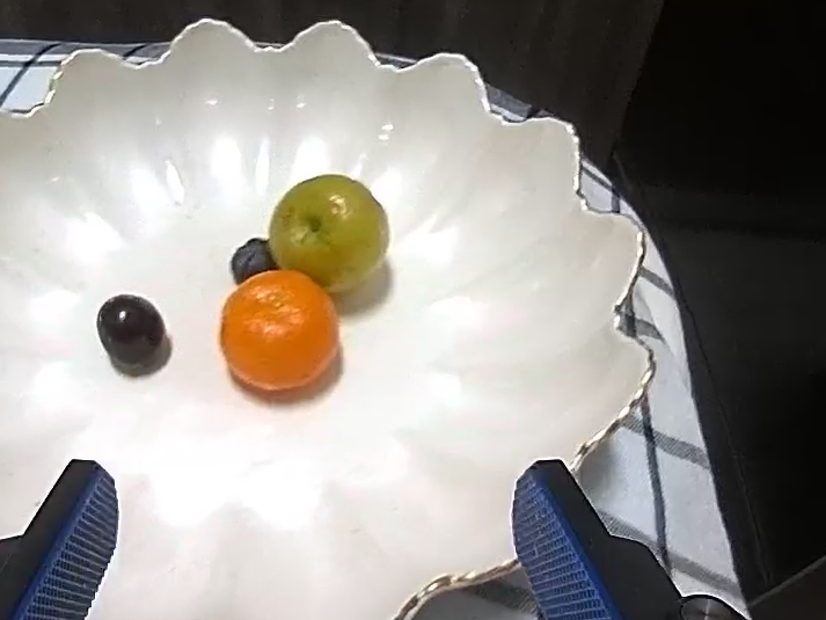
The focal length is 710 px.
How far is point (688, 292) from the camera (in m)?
0.69
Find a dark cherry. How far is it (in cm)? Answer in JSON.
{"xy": [128, 321], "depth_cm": 26.2}
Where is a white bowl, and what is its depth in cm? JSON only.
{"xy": [276, 531], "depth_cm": 22.9}
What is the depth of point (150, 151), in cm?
33.5
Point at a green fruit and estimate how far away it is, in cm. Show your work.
Pixel: (327, 233)
Opposite edges: (278, 204), (384, 256)
Size in the image = sqrt((384 - 278)^2 + (256 - 204)^2) = 118 px
Physical size: about 4.6 cm
Depth = focal length * physical size / size in the image = 710 * 4.6 / 118 = 27.7 cm
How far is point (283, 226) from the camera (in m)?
0.28
